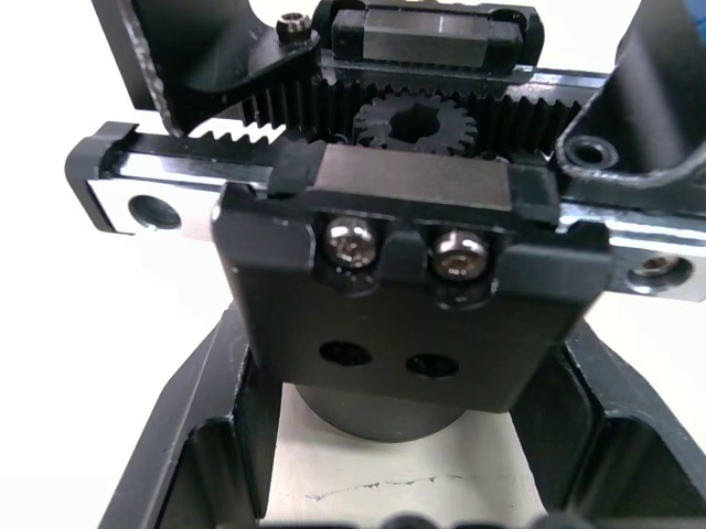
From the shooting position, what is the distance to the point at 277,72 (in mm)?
61

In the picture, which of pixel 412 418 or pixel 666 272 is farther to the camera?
pixel 412 418

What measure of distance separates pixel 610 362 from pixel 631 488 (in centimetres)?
1.7

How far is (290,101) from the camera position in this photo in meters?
0.07

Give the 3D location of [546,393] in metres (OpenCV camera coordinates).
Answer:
(0.031, 0.021, 0.068)

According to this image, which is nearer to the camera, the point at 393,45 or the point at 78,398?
the point at 393,45

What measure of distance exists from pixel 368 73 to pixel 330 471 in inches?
2.95

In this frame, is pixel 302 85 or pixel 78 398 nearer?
pixel 302 85

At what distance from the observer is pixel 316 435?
0.300ft

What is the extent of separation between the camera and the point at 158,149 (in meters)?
0.06

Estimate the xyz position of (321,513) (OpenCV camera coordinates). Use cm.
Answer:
(-0.6, 4.8, 8.4)

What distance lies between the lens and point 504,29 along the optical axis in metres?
0.06

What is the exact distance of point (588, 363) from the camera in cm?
6.4

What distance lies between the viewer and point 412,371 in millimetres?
54

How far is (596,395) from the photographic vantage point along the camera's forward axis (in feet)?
0.20

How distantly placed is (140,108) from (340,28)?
32mm

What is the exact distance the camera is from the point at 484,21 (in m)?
0.06

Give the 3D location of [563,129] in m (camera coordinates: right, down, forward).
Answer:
(0.031, -0.020, 0.063)

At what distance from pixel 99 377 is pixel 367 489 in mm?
63

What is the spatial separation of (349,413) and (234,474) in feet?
0.07

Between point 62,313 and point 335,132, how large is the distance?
0.08 m
